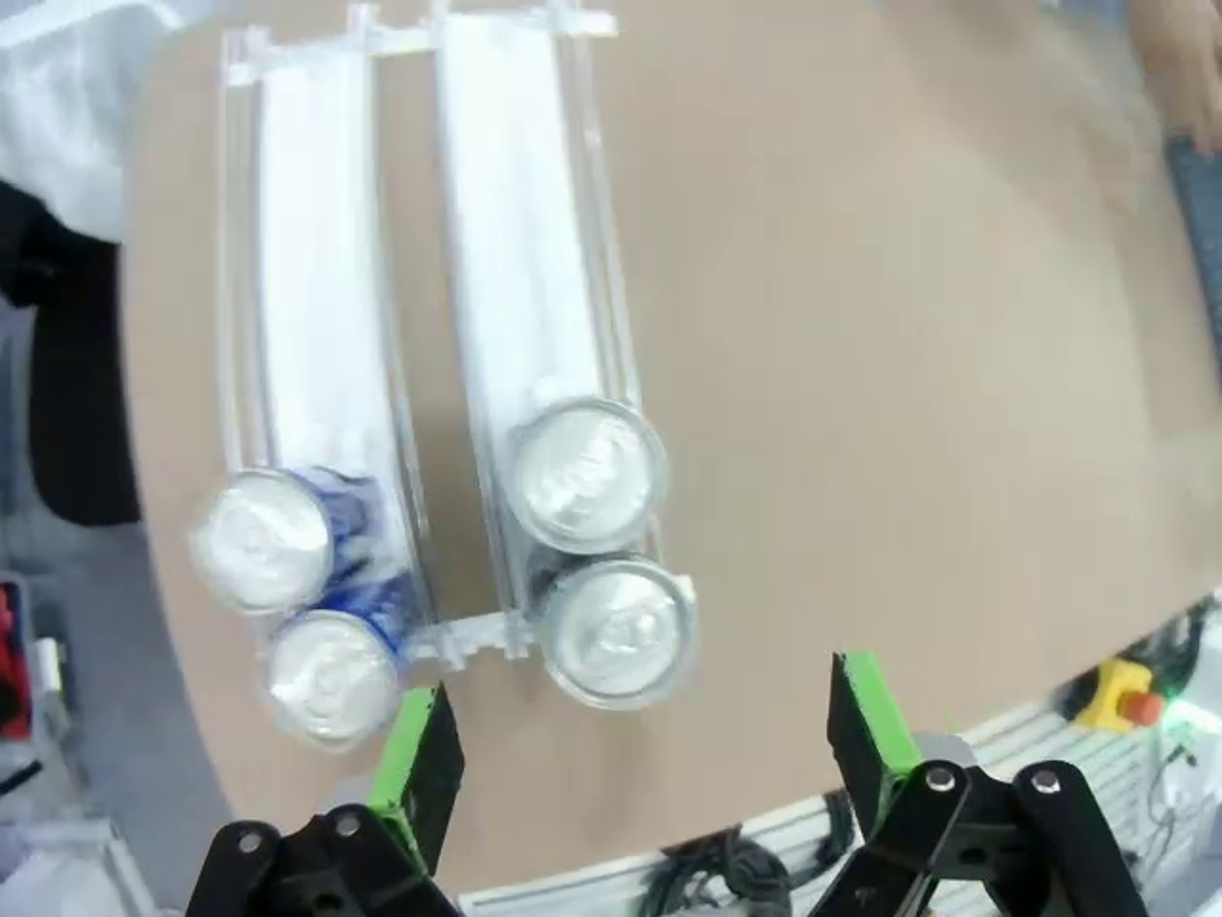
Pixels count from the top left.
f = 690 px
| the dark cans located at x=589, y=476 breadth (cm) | 5.4 |
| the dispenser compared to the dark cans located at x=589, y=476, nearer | dark cans |
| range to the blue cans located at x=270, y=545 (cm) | 21.7 |
